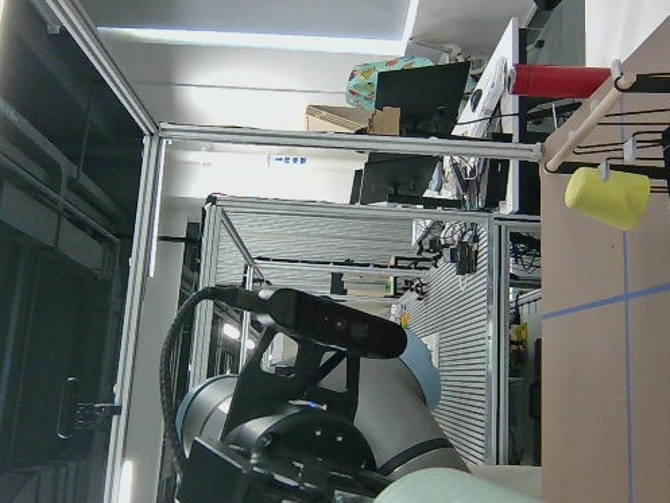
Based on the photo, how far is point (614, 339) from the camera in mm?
1052

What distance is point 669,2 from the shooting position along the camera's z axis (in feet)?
3.705

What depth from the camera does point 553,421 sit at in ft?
4.263

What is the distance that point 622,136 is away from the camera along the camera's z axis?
1.063 m

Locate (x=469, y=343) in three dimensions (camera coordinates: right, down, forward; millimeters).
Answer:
(472, 322, 2199)

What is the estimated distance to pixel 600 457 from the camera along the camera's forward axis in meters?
1.077

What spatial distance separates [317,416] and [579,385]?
0.991 meters

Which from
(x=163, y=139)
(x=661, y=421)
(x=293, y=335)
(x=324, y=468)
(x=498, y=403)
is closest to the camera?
(x=324, y=468)

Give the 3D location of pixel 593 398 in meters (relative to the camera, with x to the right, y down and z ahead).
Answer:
(0.457, 0.260, 1.115)

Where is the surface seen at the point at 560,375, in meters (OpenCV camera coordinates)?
(0.456, 0.252, 1.281)

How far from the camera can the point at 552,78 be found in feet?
4.233

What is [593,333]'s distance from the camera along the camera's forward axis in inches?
44.54

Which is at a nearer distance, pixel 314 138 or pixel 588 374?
pixel 588 374

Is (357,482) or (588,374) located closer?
(357,482)

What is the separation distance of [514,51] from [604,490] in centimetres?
158.8

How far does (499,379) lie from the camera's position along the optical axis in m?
1.931

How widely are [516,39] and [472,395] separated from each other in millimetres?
1232

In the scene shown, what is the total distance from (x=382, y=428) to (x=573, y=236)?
922mm

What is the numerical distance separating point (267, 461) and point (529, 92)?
3.943ft

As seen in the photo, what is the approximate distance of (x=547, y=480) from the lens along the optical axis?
1.315 metres

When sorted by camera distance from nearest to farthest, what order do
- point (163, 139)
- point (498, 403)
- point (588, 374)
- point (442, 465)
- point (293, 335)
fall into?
point (293, 335) < point (442, 465) < point (588, 374) < point (163, 139) < point (498, 403)

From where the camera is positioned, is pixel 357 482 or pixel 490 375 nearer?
pixel 357 482

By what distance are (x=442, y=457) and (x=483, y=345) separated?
1.633 metres
